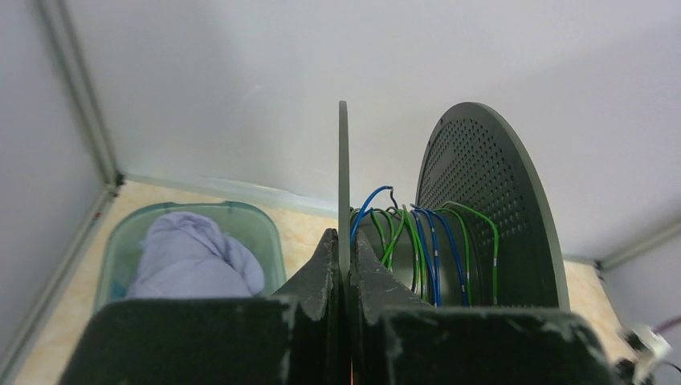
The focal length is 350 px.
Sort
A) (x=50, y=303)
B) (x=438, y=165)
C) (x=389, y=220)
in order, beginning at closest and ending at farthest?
(x=389, y=220) → (x=438, y=165) → (x=50, y=303)

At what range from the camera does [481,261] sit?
0.16 metres

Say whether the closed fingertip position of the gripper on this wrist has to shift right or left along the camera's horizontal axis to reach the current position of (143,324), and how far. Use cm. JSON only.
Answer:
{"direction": "left", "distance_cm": 1.9}

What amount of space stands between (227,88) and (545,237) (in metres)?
0.53

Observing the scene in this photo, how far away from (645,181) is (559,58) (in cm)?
39.7

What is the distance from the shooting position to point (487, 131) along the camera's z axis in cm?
15.9

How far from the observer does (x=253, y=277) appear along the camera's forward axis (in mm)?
572

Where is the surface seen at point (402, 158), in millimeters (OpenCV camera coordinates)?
(108, -65, 663)

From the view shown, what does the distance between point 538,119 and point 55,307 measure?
82.3 cm

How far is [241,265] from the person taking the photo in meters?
0.59

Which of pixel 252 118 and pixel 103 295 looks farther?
pixel 252 118

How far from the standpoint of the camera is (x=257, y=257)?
1.967 feet

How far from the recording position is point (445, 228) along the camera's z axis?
0.17 meters

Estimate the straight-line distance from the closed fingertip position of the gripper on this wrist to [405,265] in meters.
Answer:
0.03

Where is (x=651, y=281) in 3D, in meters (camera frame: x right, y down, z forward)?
(0.728, 0.213, 0.817)

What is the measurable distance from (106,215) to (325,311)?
693 millimetres

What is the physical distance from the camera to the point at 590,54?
0.50 m

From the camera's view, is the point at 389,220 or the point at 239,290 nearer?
the point at 389,220

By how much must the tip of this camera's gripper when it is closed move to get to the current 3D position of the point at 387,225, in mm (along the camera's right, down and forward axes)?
(20, -3, 23)

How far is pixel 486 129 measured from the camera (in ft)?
0.52

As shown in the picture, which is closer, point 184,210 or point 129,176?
point 184,210

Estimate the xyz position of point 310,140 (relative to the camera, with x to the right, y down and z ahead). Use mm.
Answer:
(-65, -95, 634)

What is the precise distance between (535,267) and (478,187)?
1.97 inches

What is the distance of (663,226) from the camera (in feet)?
2.62

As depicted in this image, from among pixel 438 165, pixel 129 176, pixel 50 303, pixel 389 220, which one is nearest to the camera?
pixel 389 220

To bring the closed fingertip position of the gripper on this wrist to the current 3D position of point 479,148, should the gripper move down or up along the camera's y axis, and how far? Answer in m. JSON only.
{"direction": "up", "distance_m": 0.040}

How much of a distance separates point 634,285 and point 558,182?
0.41 m
